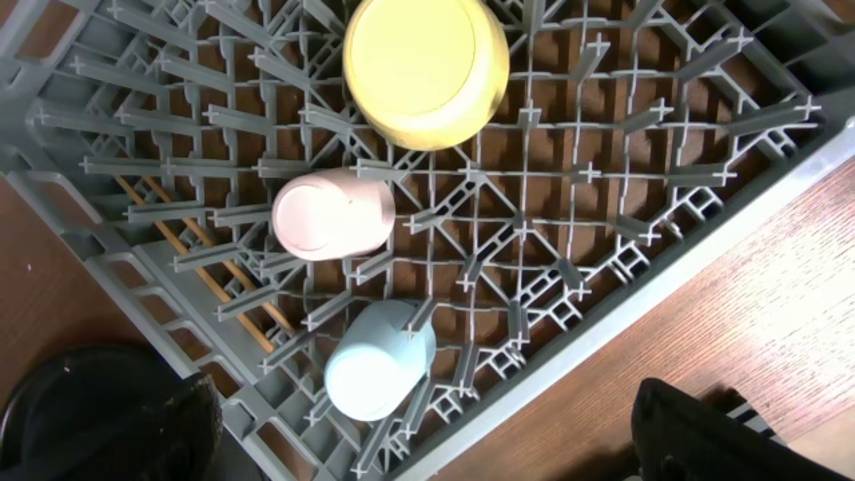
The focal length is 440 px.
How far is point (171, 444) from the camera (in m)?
0.078
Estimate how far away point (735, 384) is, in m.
0.356
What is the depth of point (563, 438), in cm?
39.0
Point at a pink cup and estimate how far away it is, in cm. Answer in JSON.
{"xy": [334, 207], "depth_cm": 28.8}
